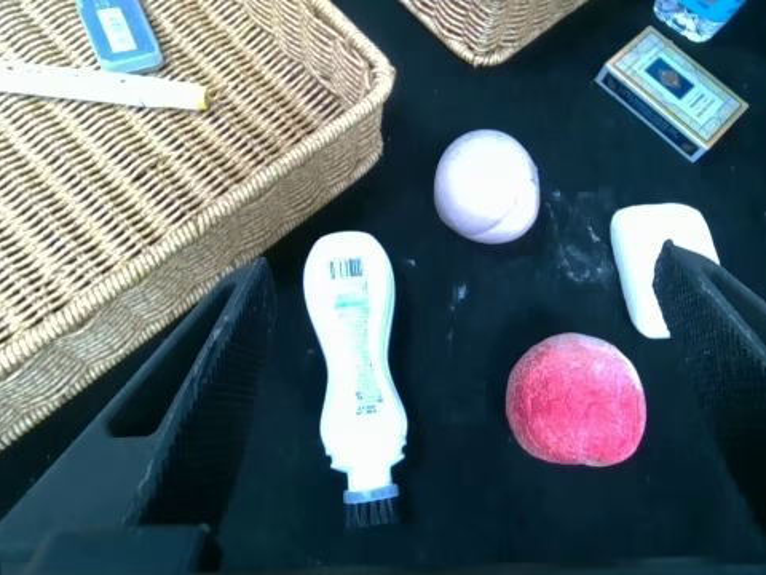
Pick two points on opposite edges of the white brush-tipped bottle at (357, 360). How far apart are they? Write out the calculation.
Actual size ≈ 14.7 cm
Edge pixels: (342, 232), (377, 523)
Apparent size = √((377 - 342)² + (523 - 232)²) = 293 px
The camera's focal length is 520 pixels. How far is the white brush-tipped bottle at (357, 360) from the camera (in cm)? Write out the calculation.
Depth = focal length · actual size / apparent size = 520 · 14.7 / 293 = 26.1 cm
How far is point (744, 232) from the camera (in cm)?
36.3
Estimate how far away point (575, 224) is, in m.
0.344
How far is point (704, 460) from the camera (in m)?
0.299
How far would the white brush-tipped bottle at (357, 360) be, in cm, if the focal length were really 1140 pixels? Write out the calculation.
Depth = focal length · actual size / apparent size = 1140 · 14.7 / 293 = 57.2 cm
